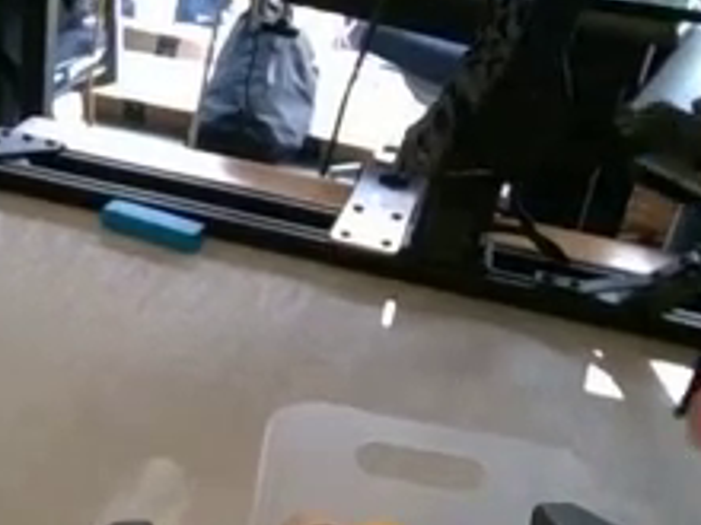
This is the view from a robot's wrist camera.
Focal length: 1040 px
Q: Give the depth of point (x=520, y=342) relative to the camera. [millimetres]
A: 717 millimetres.
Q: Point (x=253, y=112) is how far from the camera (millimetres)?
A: Approximately 3020 millimetres.
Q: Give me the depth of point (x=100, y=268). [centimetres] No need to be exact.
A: Point (x=100, y=268) sits about 70 centimetres away.
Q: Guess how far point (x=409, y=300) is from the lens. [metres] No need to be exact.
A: Looks like 0.74 metres.
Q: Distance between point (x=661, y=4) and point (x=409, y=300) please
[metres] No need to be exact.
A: Close to 0.46 metres.
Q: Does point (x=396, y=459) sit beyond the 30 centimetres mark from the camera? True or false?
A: True
